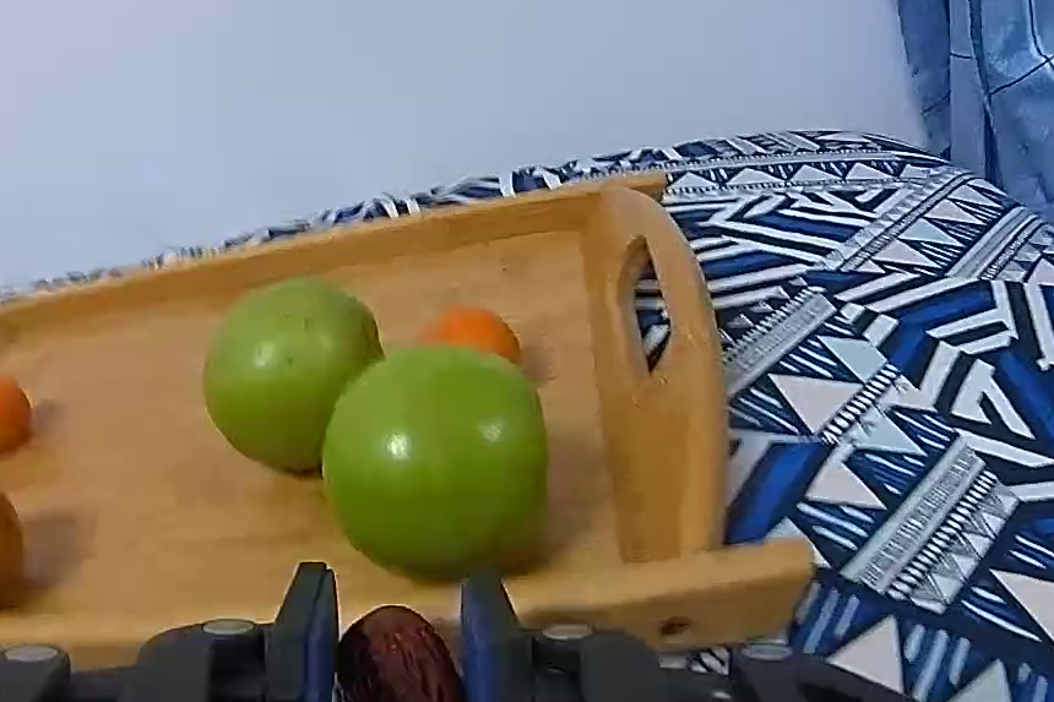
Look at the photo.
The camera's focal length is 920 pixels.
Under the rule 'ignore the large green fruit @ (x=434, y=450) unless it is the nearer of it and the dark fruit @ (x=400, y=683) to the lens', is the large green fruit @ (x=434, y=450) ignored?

Yes.

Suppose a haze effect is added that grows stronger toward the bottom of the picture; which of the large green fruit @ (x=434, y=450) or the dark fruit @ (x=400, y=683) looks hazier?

The dark fruit.

